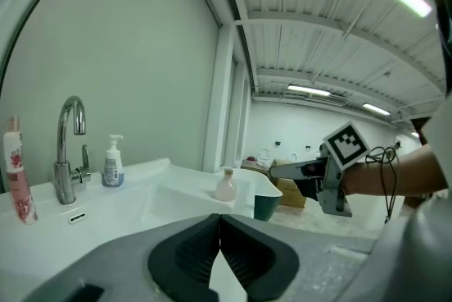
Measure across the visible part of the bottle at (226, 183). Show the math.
Physical size ≈ 11.1 cm
Edge pixels: (224, 200), (228, 168)
Apparent size = √((228 - 224)² + (200 - 168)²) = 32 px
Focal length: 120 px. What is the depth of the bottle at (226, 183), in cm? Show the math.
Depth = focal length · physical size / apparent size = 120 · 11.1 / 32 = 41.6 cm
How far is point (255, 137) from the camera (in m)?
4.119
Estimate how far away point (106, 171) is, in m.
0.317
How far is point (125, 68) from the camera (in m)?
0.448
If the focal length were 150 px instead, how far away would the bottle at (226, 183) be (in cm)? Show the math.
Depth = focal length · physical size / apparent size = 150 · 11.1 / 32 = 52.0 cm
